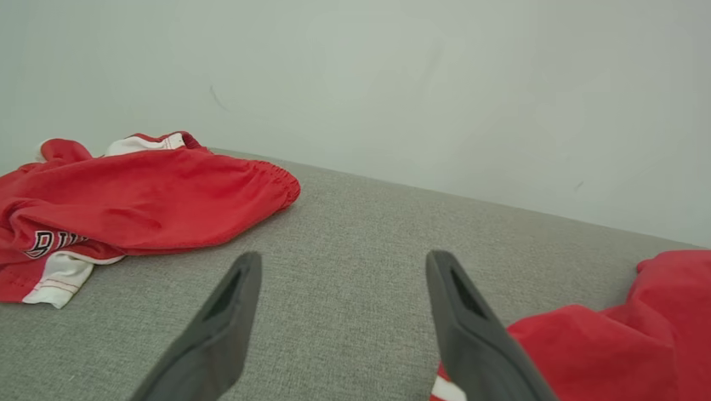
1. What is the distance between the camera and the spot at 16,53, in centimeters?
61.5
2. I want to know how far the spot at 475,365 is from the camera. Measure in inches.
2.9
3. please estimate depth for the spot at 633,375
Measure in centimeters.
18.9
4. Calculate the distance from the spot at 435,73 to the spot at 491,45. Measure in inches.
3.0
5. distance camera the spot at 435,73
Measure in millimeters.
578
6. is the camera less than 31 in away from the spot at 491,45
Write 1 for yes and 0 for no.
1
